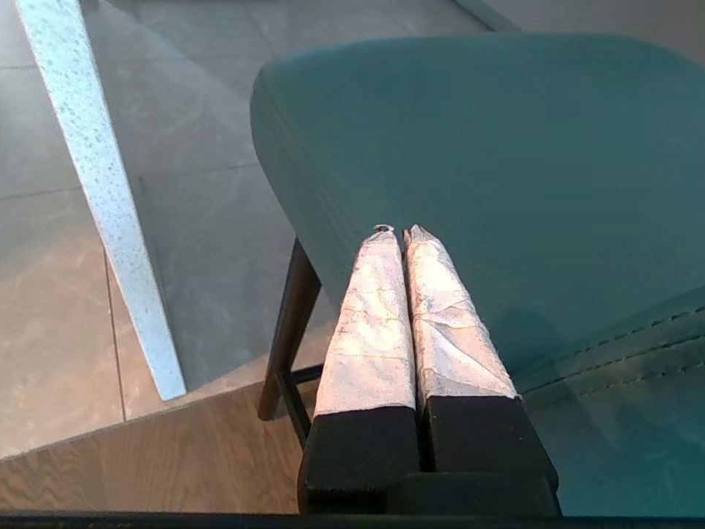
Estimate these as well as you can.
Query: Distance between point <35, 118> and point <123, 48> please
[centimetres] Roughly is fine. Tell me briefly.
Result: The segment joining point <35, 118> and point <123, 48> has a length of 45 centimetres.
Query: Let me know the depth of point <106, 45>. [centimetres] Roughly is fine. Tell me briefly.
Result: The estimated depth of point <106, 45> from the camera is 154 centimetres.
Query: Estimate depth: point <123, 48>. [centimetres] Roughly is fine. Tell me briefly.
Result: Along the camera's viewing axis, point <123, 48> is 155 centimetres out.
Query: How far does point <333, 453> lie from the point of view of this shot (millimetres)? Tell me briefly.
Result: The camera is separated from point <333, 453> by 70 millimetres.
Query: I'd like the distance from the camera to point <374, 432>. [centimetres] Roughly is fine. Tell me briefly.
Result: Point <374, 432> sits 7 centimetres from the camera.
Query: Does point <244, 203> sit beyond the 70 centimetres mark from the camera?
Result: yes
